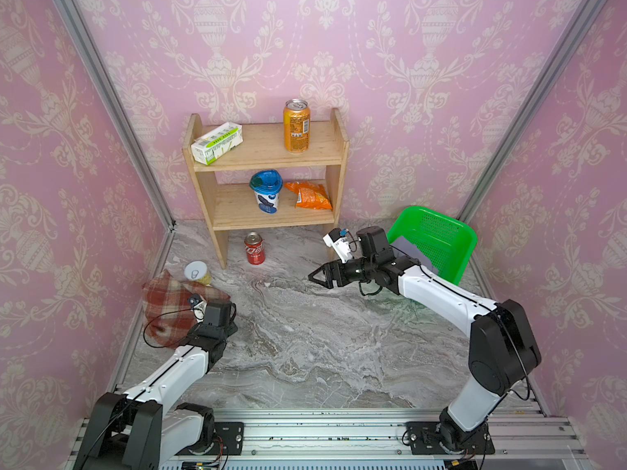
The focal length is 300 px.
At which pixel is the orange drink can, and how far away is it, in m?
(297, 118), 0.709 m
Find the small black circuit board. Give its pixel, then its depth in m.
(188, 469), 0.743 m
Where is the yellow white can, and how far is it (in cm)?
(194, 271), 101.2 cm
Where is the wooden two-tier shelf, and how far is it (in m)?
(259, 184), 0.892 m
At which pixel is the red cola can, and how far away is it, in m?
(253, 240), 1.025 m
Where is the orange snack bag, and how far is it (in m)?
(312, 195), 0.923 m
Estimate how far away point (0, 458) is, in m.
0.575
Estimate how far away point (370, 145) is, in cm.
99.9
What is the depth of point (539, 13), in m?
0.725
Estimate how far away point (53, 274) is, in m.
0.698
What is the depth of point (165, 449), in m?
0.515
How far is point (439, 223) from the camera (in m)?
1.136
